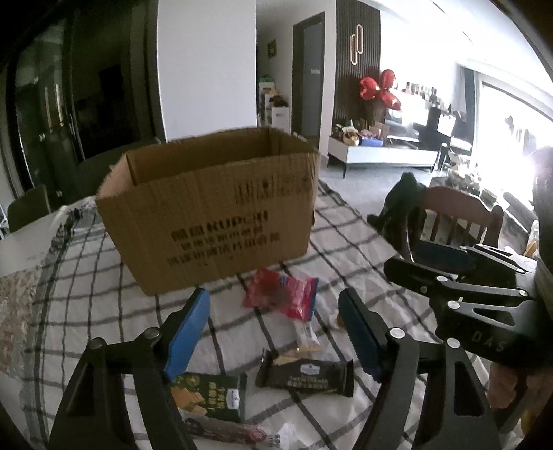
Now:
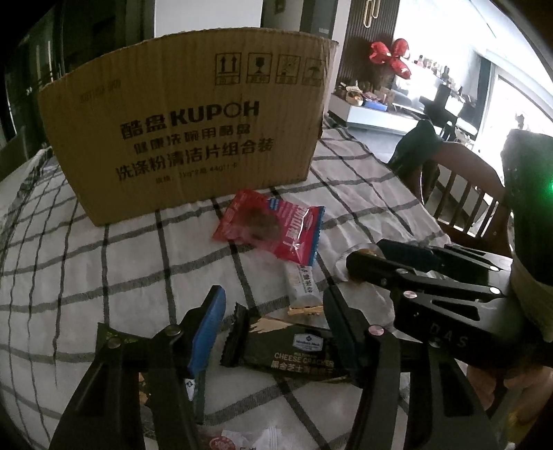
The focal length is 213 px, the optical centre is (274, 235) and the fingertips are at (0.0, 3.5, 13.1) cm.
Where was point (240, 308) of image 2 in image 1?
[265, 351]
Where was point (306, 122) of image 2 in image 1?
[302, 217]
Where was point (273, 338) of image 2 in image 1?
[287, 368]
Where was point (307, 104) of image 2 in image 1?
[301, 205]
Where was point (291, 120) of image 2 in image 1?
[290, 219]
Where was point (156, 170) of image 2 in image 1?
[197, 259]
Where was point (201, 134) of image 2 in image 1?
[229, 236]
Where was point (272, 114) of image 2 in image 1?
[277, 217]
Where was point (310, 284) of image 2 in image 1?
[310, 333]
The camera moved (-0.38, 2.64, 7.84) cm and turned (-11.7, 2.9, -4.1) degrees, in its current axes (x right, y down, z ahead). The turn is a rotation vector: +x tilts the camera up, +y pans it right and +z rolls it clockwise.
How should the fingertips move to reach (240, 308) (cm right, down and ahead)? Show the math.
Same point in image 1: (265, 351)
Lens distortion: too large to triangulate
Depth ~ 12.7 cm
Right of the camera ~ -2.1 cm
Down from the camera ~ 4.5 cm
From the fingertips = (right, down, depth) - fingertips = (-2.1, 4.5, 12.7) - (0.0, 3.5, 13.1) = (-2.1, 1.0, -0.4) cm
Between the fingers? maybe
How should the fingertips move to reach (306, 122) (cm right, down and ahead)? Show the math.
Same point in image 1: (302, 217)
Lens distortion: too large to triangulate
Depth ~ 16.0 cm
Right of the camera ~ 2.7 cm
Down from the camera ~ -9.6 cm
From the fingertips = (right, down, depth) - fingertips = (2.7, -9.6, 16.0) - (0.0, 3.5, 13.1) = (2.7, -13.1, 2.9) cm
Between the fingers? no
